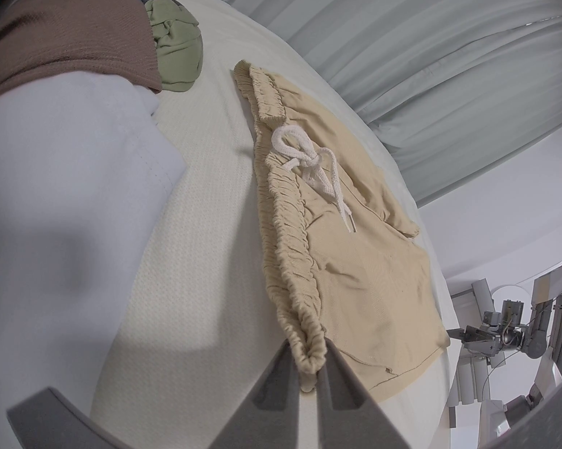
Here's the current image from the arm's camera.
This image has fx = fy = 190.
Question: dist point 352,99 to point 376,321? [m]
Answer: Measured point to point, point 352,99 and point 376,321 are 1.349 m apart.

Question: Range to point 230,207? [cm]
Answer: The distance from the camera to point 230,207 is 11.9 cm.

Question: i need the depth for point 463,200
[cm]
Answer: Measured from the camera, point 463,200 is 144.7 cm away.

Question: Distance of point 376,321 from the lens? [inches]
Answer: Point 376,321 is at a depth of 5.2 in.

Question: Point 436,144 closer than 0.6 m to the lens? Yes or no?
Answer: no

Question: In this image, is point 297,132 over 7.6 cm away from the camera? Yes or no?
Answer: yes

